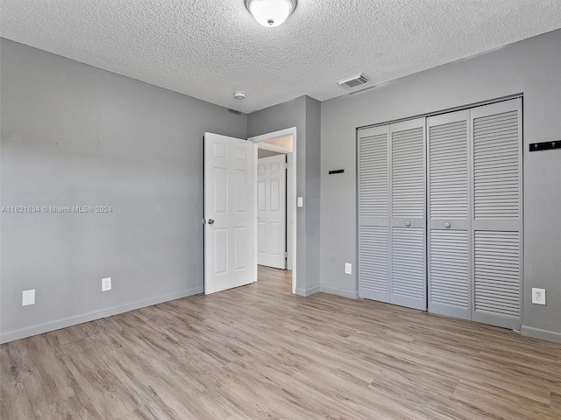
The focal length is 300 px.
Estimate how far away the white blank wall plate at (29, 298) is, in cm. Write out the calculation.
Endpoints: (28, 289), (28, 305)
Real size: about 13.8 cm
Size in pixels = 305 - 289 = 16 px
Distance = focal length * real size / size in pixels = 300 * 13.8 / 16 = 258.8 cm
